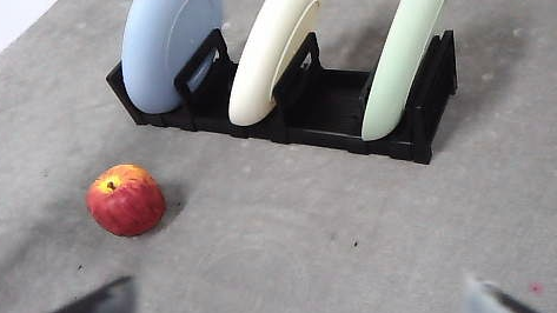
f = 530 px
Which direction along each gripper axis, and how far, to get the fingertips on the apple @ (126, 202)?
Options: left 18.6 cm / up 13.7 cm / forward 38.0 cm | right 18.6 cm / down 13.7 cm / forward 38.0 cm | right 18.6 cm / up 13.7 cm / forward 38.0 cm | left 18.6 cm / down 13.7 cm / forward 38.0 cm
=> left 18.6 cm / down 13.7 cm / forward 38.0 cm
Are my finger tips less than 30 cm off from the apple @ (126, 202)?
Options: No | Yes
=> No
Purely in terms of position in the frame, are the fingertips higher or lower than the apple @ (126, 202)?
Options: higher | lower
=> lower
